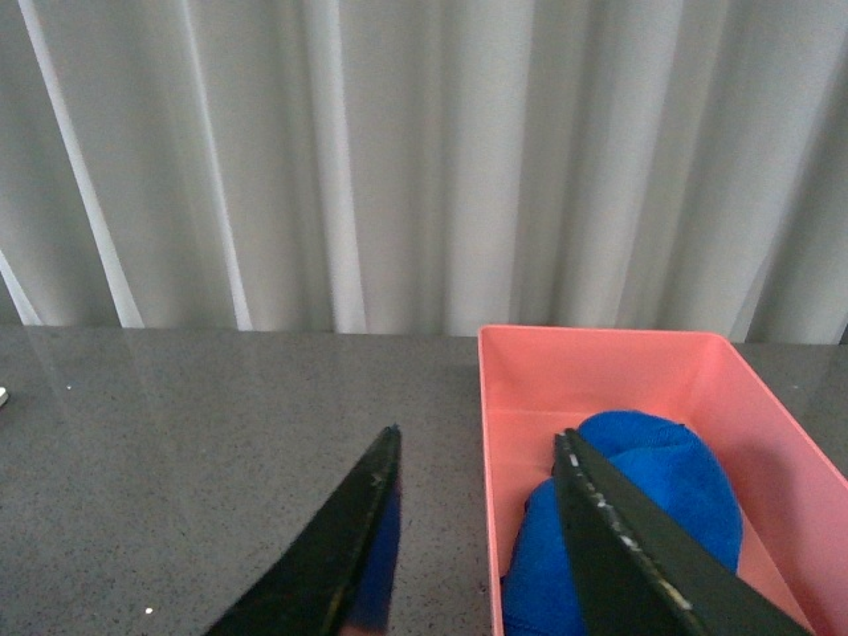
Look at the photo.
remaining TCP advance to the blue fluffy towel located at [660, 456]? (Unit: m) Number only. 0.211
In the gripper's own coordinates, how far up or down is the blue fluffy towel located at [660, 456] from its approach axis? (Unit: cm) down 20.8
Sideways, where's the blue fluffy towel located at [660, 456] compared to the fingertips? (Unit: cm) right 16.5
